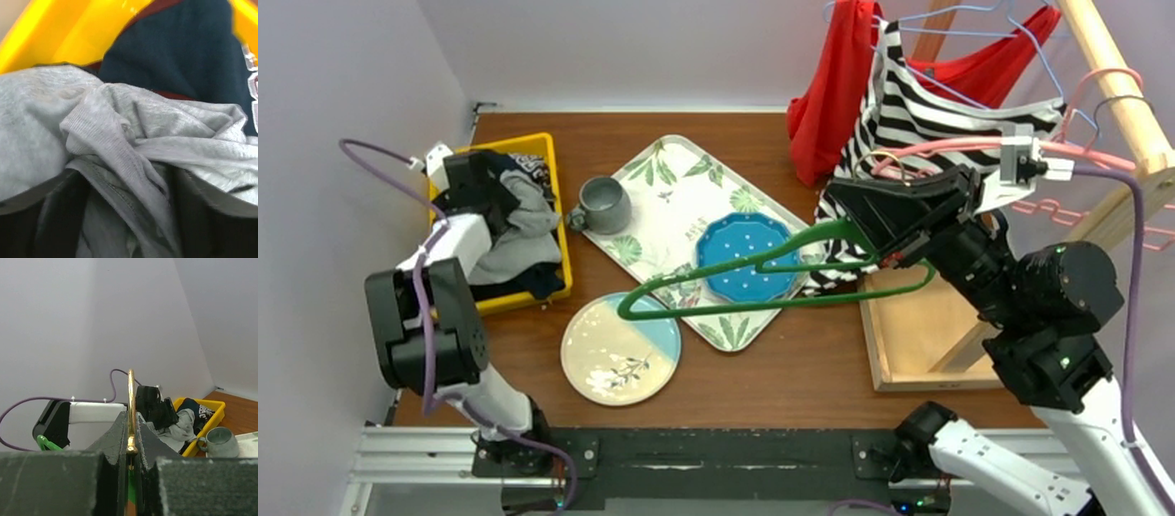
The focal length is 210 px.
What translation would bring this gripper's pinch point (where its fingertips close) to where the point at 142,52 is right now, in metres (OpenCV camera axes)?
(0.009, -0.083, 0.009)

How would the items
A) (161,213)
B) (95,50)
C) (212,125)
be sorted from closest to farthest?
(161,213), (212,125), (95,50)

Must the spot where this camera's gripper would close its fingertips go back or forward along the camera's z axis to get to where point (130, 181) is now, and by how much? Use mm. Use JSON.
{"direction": "back", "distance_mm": 43}

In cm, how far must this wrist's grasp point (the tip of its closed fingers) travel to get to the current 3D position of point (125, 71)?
7.3

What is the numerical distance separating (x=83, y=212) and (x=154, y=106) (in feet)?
0.244

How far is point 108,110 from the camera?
115 millimetres

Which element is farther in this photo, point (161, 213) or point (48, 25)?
point (48, 25)

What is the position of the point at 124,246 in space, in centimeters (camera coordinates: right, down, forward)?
(-0.2, 6.3, 11.2)

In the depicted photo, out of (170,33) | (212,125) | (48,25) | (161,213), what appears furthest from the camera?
(48,25)

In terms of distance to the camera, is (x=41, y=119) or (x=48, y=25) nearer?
(x=41, y=119)

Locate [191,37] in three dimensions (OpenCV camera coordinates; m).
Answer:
(0.044, -0.064, 0.145)

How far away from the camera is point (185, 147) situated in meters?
0.116

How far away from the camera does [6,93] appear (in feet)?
0.380

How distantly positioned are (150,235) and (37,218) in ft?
0.196

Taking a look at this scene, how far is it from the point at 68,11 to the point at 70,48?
3.7cm

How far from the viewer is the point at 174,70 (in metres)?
0.150

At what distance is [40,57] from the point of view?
198 millimetres

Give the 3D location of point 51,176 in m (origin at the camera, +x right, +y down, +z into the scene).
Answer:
(-0.041, 0.025, 0.113)

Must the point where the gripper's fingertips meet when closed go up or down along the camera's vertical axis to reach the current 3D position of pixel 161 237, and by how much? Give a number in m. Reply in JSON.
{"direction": "down", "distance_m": 0.032}

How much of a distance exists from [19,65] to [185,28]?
132mm

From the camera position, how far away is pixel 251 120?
6.31 inches

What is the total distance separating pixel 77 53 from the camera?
0.228 metres

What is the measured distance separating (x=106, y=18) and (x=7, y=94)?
162 millimetres

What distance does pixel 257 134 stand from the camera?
15.9 centimetres

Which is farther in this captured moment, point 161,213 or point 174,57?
point 174,57

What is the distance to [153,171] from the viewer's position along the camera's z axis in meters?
0.111

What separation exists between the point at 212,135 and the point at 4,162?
114mm
